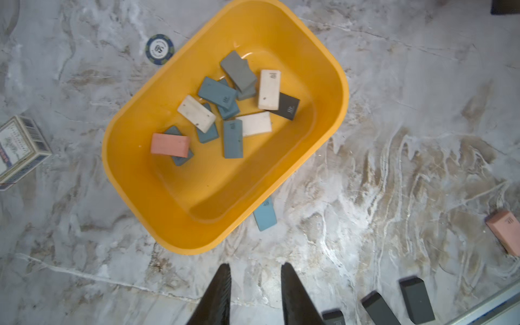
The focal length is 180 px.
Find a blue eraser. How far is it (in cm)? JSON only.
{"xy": [264, 212], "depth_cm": 24.1}
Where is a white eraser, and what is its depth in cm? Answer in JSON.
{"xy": [192, 110], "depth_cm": 22.7}
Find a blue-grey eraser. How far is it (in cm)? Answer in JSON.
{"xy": [233, 148], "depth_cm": 22.8}
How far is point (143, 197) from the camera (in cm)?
20.4
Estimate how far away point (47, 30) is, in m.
0.268
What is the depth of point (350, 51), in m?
0.242
